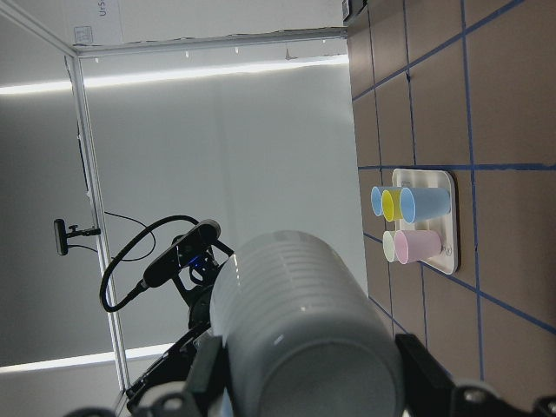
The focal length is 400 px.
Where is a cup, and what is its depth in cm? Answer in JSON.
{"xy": [415, 245], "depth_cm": 87.3}
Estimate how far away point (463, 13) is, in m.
0.716
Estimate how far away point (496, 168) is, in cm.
67.2
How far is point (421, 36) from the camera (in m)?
0.877
